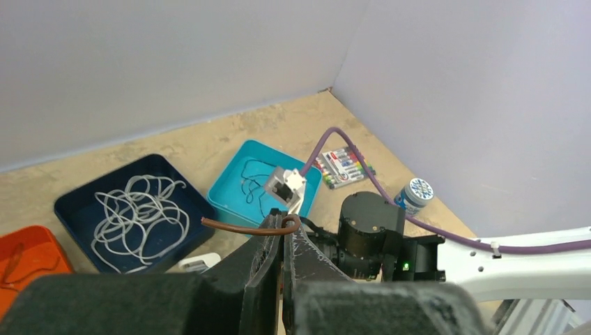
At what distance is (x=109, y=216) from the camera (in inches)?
20.18

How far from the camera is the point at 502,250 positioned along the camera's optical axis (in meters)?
0.295

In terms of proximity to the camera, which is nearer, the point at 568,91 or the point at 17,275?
the point at 17,275

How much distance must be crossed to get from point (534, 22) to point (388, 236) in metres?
0.537

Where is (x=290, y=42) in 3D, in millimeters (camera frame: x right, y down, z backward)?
(-22, -309, -721)

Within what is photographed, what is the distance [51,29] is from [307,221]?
17.78 inches

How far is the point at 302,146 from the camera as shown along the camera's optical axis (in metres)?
0.762

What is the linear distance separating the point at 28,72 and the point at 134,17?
17.4 centimetres

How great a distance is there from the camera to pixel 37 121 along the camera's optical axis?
19.73 inches

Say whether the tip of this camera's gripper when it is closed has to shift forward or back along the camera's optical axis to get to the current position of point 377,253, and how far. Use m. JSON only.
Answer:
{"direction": "forward", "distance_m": 0.185}

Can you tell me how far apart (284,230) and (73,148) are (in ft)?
2.099

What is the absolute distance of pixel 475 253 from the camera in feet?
1.023

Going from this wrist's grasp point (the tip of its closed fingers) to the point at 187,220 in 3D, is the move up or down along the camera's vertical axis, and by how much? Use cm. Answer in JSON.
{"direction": "down", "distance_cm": 6.5}

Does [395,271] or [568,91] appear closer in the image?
[395,271]

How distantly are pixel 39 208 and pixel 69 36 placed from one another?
0.928 ft

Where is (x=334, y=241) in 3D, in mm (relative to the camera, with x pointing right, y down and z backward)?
(42, 86, -361)

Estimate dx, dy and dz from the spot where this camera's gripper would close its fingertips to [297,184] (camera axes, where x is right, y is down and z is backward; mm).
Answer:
(5, -9, -199)

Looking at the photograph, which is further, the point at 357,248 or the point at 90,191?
the point at 90,191

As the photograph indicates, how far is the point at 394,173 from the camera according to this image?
2.597ft

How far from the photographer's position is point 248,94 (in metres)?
0.767

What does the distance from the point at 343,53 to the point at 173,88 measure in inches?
19.81

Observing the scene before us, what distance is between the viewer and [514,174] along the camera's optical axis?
2.137ft

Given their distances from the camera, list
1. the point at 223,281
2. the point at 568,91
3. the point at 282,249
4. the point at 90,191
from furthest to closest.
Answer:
1. the point at 568,91
2. the point at 90,191
3. the point at 282,249
4. the point at 223,281

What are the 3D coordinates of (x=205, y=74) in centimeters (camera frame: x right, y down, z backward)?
(-20.2, -20.5, -64.0)

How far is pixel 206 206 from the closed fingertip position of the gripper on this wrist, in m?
0.418

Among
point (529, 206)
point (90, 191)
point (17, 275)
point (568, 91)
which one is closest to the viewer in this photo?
point (17, 275)

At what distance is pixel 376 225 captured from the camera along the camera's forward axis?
0.307 metres
